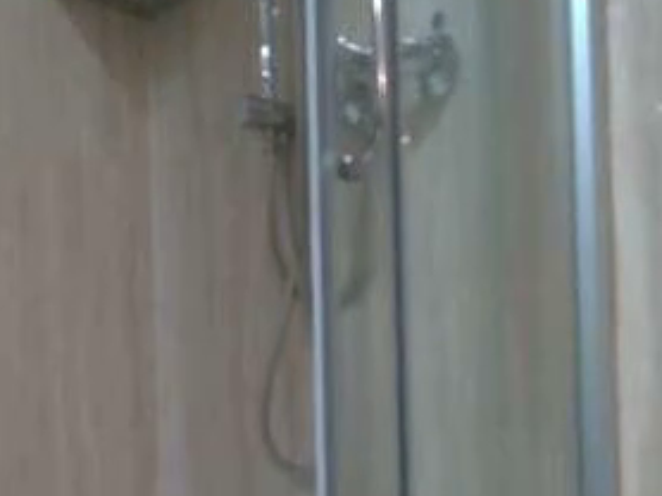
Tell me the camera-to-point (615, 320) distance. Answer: Approximately 95.7 centimeters.
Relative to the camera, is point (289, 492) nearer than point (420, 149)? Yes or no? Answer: No.
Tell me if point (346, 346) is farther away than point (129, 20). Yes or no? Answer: No.
